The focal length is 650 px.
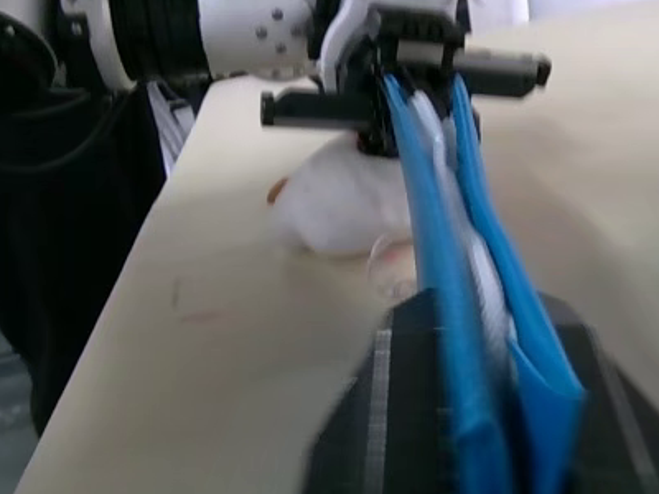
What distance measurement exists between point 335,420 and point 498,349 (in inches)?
0.80

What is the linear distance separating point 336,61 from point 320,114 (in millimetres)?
28

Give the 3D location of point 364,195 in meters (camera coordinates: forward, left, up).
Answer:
(0.284, -0.016, 0.023)

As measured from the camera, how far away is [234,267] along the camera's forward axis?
31.7 cm

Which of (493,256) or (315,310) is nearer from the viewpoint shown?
(493,256)

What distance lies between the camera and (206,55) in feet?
1.120

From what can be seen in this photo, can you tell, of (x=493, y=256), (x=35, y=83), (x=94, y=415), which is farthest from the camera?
(x=35, y=83)

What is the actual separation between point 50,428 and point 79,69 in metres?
0.191

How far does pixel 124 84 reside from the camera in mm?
352

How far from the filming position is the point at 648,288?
0.741 ft

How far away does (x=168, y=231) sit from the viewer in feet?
1.226

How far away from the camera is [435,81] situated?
263mm

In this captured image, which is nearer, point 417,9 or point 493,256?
point 493,256

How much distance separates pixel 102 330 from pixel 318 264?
0.314 ft

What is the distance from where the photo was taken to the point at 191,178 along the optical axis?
1.479ft

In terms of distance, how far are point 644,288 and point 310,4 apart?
0.684 ft

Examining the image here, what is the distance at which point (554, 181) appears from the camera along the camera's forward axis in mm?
327

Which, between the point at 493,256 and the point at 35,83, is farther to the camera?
the point at 35,83

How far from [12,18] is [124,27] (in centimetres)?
4.9

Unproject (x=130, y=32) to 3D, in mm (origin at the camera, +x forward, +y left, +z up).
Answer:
(336, 97, 106)

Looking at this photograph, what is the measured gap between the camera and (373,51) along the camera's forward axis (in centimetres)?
26.2

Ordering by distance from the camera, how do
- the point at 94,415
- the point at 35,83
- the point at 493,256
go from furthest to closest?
the point at 35,83
the point at 94,415
the point at 493,256

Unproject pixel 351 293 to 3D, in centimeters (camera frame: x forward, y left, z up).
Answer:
(27.1, -0.9, -1.9)
